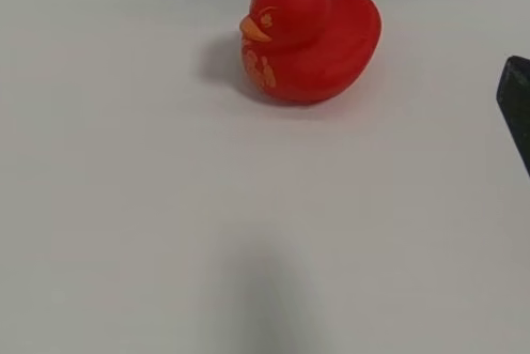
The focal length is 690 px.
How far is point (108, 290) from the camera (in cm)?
19.5
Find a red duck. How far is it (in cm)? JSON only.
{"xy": [309, 28], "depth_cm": 23.1}
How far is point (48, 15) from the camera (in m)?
0.29
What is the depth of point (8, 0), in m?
0.29
